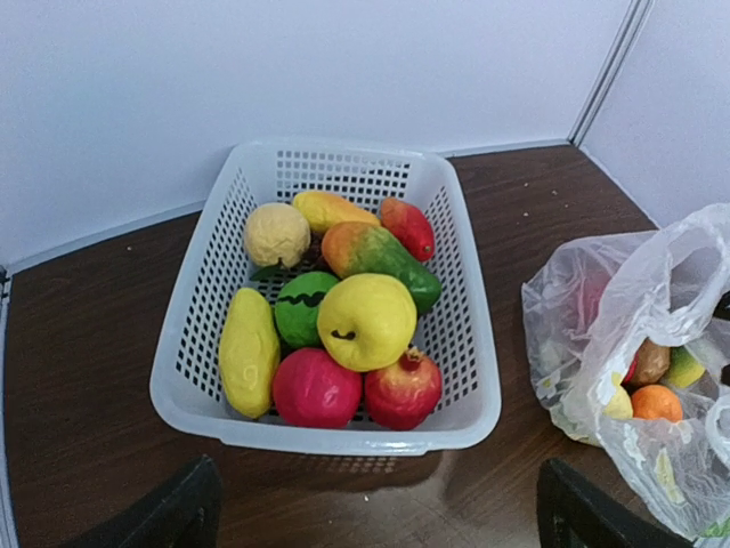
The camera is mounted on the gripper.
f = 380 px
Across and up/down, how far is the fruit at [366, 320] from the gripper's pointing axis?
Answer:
Left 0.8cm, then down 4.6cm.
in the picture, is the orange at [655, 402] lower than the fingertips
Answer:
No.
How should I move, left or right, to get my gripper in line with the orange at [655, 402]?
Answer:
Right.
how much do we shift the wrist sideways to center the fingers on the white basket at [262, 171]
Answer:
Left 14.3cm.
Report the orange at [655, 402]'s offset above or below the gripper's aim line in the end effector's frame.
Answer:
Down 17.4cm.
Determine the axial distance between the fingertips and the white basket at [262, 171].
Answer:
40.0cm.
